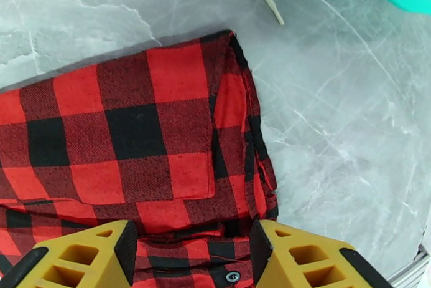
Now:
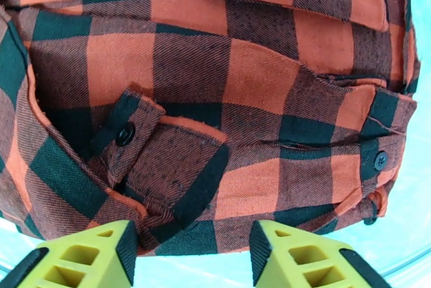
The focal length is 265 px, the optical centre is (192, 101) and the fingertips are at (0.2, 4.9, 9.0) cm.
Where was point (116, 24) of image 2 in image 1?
[42, 220]
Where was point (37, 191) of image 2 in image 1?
out of view
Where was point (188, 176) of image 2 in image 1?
out of view
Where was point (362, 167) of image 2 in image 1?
[215, 282]
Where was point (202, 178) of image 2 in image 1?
out of view
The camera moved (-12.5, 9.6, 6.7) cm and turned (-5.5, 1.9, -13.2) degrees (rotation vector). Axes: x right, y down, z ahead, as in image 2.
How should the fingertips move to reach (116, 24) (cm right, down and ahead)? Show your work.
In image 1: (42, 220)
Lens distortion: too large to triangulate
Depth ≈ 12.7 cm
Right of the camera ≈ -3.9 cm
Down from the camera ≈ -4.0 cm
Offset = (right, down, depth) − fingertips = (-3.9, -4.0, 12.7) − (0.2, 4.9, 9.0) = (-4.1, -8.9, 3.7) cm
If I closed now, would that point be between the fingertips? no
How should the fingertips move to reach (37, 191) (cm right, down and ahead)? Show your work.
In image 1: out of view, so can't triangulate
Depth ≈ 10.6 cm
Right of the camera ≈ -7.7 cm
Down from the camera ≈ 4.4 cm
Offset = (right, down, depth) − fingertips = (-7.7, 4.4, 10.6) − (0.2, 4.9, 9.0) = (-7.9, -0.5, 1.6) cm
If I closed now, would that point be between the fingertips? no
